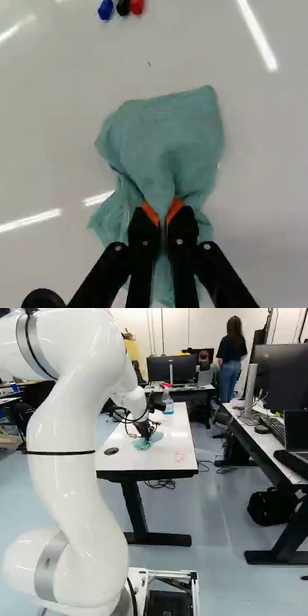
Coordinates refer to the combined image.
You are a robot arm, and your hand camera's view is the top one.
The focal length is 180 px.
Prompt: camera to the glossy desk @ (50, 156) distance pls
a. 13.6 centimeters b. 6.6 centimeters c. 28.4 centimeters
Response: c. 28.4 centimeters

Prompt: Range to the bunched green cloth towel @ (165, 143)?
a. 43.2 centimeters b. 9.0 centimeters c. 4.1 centimeters d. 19.7 centimeters
Response: d. 19.7 centimeters

Prompt: Estimate the distance between the camera and the spot at pixel (253, 72).
a. 5.2 centimeters b. 22.0 centimeters c. 10.7 centimeters d. 45.0 centimeters
Response: b. 22.0 centimeters

Prompt: If you measured straight from the bunched green cloth towel @ (165, 143) to the glossy desk @ (50, 156) with a ruler, what would you get?
a. 19.4 centimeters b. 32.1 centimeters
Response: a. 19.4 centimeters

